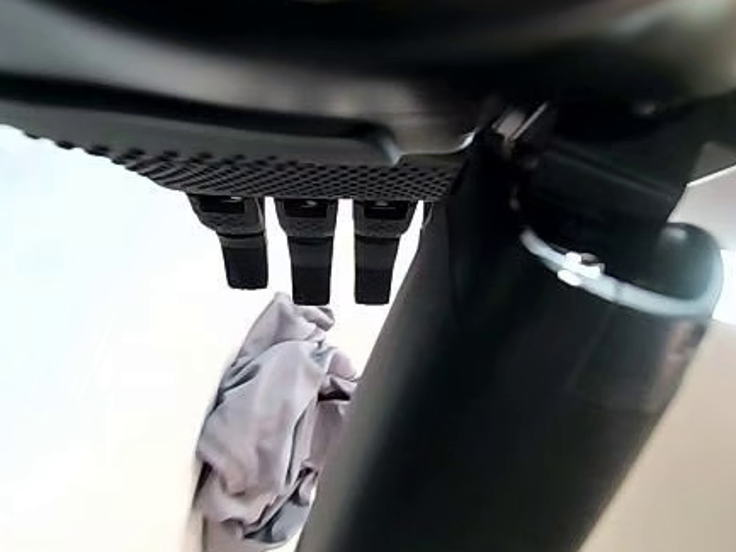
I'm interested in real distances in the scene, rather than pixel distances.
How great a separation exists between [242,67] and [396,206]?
2.00 inches

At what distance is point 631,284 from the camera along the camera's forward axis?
0.218 ft

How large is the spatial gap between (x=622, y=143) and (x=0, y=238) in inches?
10.74

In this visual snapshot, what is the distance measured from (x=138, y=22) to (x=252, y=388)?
0.33m

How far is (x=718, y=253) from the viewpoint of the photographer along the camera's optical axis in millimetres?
70

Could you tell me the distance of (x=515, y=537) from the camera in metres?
0.07

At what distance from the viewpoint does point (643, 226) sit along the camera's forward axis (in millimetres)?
67

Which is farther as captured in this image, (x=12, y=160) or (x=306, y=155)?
(x=12, y=160)

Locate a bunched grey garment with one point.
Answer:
[266, 440]

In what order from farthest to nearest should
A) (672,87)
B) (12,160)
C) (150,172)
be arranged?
1. (12,160)
2. (150,172)
3. (672,87)

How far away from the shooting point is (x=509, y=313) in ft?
0.22

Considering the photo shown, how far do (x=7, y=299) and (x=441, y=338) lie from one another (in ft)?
0.77

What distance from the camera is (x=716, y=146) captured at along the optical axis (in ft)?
0.23

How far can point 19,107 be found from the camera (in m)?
0.06

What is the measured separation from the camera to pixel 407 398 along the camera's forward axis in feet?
0.26

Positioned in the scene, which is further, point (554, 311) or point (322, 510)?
point (322, 510)

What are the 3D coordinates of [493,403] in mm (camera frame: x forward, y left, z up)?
(71, -17, -18)

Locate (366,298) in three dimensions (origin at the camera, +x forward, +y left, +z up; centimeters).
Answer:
(15.5, 0.1, -0.7)
